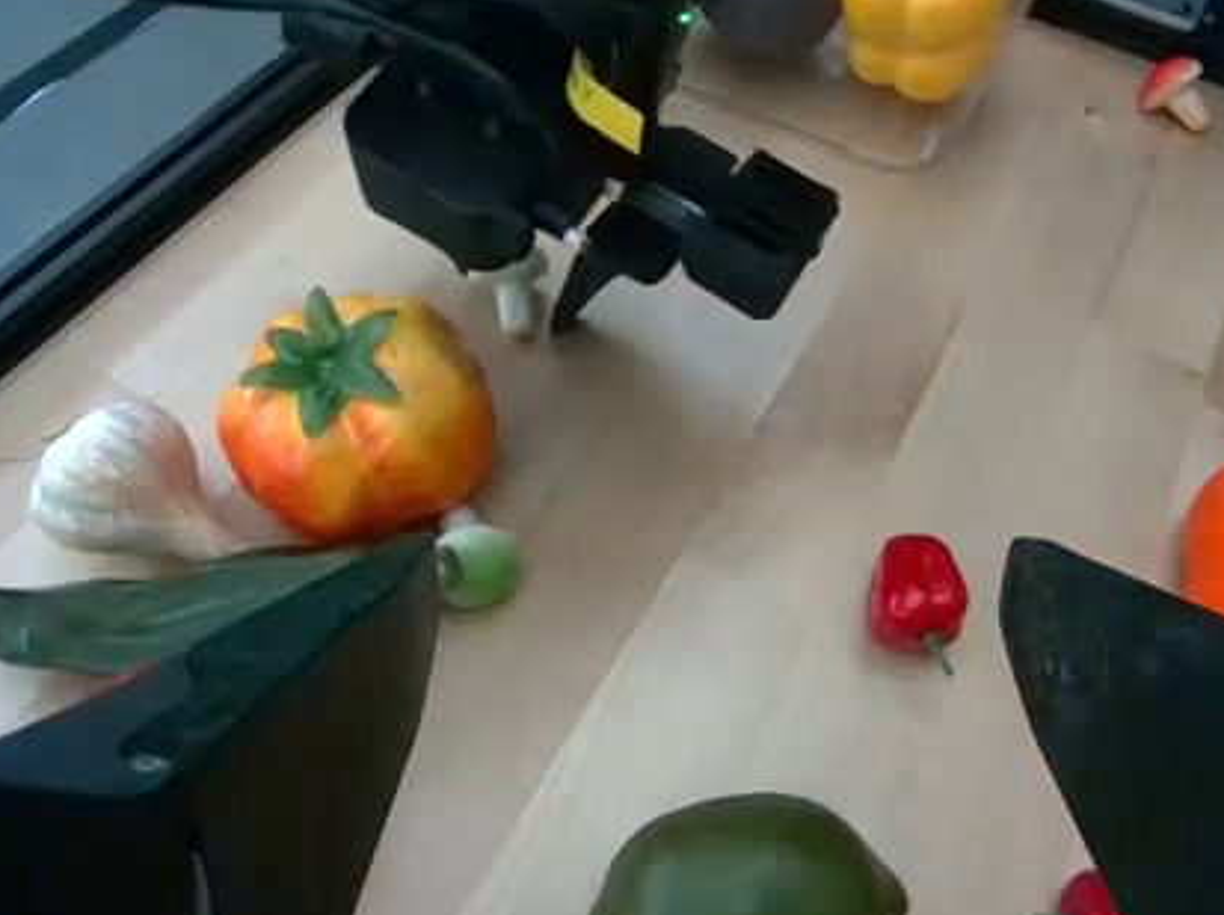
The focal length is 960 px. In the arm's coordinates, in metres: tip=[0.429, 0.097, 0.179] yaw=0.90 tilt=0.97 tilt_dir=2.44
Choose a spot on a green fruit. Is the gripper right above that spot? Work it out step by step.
Green fruit: pixel (751, 863)
Where the gripper would land: (657, 853)
Offset right in the image ≈ 0.022 m
Offset up in the image ≈ -0.004 m
Image right, in the arm's axes = (cos(yaw), sin(yaw)) = (cos(0.90), sin(0.90)) = (0.622, 0.783)
Image up, in the arm's axes = (-sin(yaw), cos(yaw)) = (-0.783, 0.622)
Move = offset right × image right + offset up × image up = 0.022 × (0.622, 0.783) + (-0.004) × (-0.783, 0.622) = (0.017, 0.015) m
New position = tip + move = (0.429, 0.097) + (0.017, 0.015) = (0.446, 0.112) m
Distance to move = √(0.017² + 0.015²) = 0.023 m
Lined up (within 0.02 m)? 0.023 ≥ 0.02, so no
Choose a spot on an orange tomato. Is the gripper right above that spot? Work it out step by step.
Orange tomato: pixel (354, 419)
Where the gripper would land: (657, 853)
Offset right in the image ≈ -0.086 m
Offset up in the image ≈ 0.107 m
Image right, in the arm's axes = (cos(yaw), sin(yaw)) = (cos(0.90), sin(0.90)) = (0.622, 0.783)
Image up, in the arm's axes = (-sin(yaw), cos(yaw)) = (-0.783, 0.622)
Move = offset right × image right + offset up × image up = -0.086 × (0.622, 0.783) + 0.107 × (-0.783, 0.622) = (-0.137, -0.001) m
New position = tip + move = (0.429, 0.097) + (-0.137, -0.001) = (0.292, 0.096) m
Distance to move = √((-0.137)² + (-0.001)²) = 0.137 m
Lined up (within 0.02 m)? 0.137 ≥ 0.02, so no
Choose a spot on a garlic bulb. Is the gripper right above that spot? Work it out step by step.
Garlic bulb: pixel (117, 475)
Where the gripper would land: (657, 853)
Offset right in the image ≈ -0.157 m
Offset up in the image ≈ 0.099 m
Image right, in the arm's axes = (cos(yaw), sin(yaw)) = (cos(0.90), sin(0.90)) = (0.622, 0.783)
Image up, in the arm's axes = (-sin(yaw), cos(yaw)) = (-0.783, 0.622)
Move = offset right × image right + offset up × image up = -0.157 × (0.622, 0.783) + 0.099 × (-0.783, 0.622) = (-0.175, -0.061) m
New position = tip + move = (0.429, 0.097) + (-0.175, -0.061) = (0.254, 0.036) m
Distance to move = √((-0.175)² + (-0.061)²) = 0.185 m
Lined up (within 0.02 m)? 0.185 ≥ 0.02, so no
